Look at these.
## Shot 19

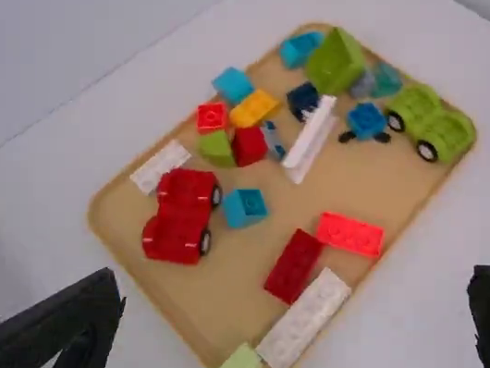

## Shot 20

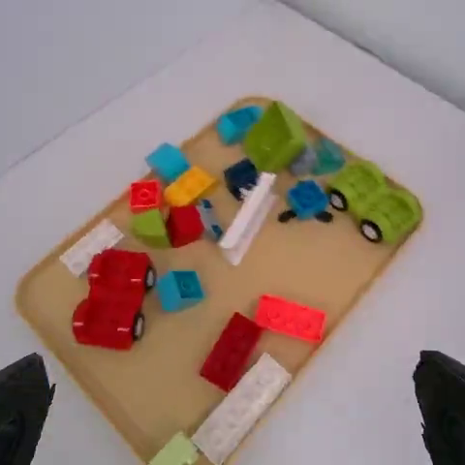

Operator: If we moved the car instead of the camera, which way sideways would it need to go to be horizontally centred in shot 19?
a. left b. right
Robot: a. left
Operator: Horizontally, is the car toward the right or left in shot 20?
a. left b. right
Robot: b. right
